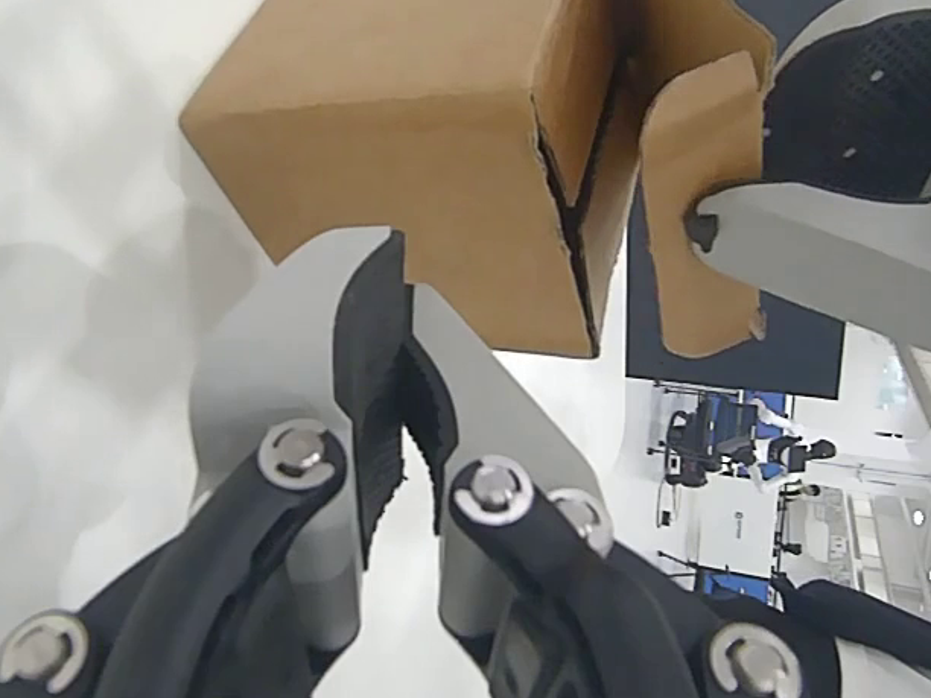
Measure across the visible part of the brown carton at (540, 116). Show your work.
Physical size ≈ 12.0 cm
Opposite edges: (190, 99), (761, 127)
Apparent size = √((761 - 190)² + (127 - 99)²) = 572 px
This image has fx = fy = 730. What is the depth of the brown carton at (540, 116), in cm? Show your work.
Distance from the camera = focal length · physical size / apparent size = 730 · 12.0 / 572 = 15.3 cm
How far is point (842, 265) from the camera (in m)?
0.127
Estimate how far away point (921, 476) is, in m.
5.860
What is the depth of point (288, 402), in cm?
9.4
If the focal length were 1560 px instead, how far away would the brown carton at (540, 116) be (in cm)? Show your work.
Distance from the camera = focal length · physical size / apparent size = 1560 · 12.0 / 572 = 32.7 cm
